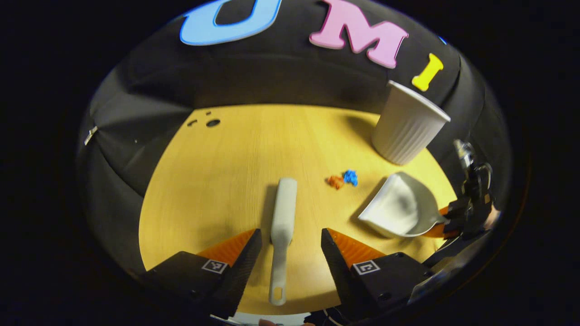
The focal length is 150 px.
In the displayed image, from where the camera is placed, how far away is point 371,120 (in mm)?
570

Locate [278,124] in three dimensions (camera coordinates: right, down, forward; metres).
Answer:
(-0.035, -0.154, 0.453)

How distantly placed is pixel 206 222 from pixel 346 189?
32.7cm

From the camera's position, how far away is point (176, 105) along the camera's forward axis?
0.391m

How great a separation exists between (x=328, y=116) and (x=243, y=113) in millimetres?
326

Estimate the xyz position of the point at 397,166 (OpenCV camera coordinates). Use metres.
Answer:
(0.363, 0.002, 0.391)

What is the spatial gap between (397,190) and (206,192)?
1.609ft

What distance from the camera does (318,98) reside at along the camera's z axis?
49.4 cm

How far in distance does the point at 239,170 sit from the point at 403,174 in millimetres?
454

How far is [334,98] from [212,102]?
0.469m

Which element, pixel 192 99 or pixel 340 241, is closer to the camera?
pixel 340 241

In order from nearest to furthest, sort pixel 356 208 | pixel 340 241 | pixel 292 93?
pixel 340 241 < pixel 356 208 < pixel 292 93

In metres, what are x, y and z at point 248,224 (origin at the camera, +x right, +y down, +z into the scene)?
(-0.081, 0.131, 0.256)

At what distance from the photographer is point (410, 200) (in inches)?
11.57

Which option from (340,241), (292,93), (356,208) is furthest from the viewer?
(292,93)

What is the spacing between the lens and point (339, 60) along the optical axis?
323mm

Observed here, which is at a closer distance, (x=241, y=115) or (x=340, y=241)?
(x=340, y=241)

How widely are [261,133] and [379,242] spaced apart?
45.6 centimetres

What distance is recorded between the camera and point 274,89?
0.433 meters

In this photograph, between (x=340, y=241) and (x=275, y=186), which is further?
(x=275, y=186)

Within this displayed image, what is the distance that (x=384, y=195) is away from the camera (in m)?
0.304

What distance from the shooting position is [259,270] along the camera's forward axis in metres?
0.192

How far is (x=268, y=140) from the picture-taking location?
404mm
